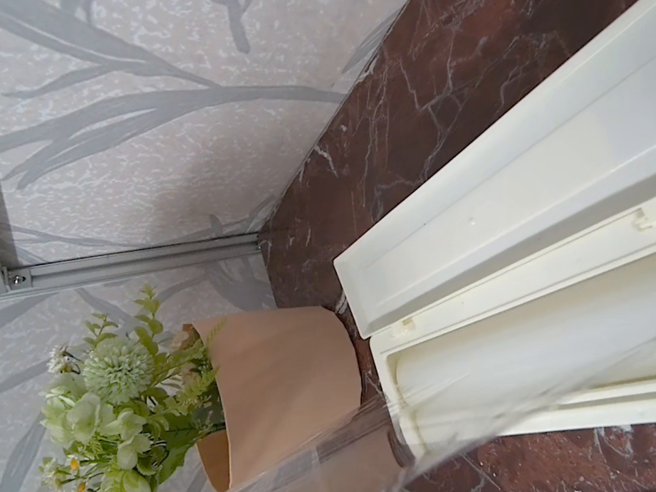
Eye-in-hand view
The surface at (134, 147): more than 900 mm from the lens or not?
Nope.
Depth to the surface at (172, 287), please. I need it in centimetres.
~84.1 cm.
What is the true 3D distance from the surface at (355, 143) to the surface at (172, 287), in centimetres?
~44.7 cm.
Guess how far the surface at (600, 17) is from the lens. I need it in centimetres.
~29.3 cm.
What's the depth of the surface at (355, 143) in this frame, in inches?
~21.8 in.
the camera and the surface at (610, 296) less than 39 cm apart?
Yep.
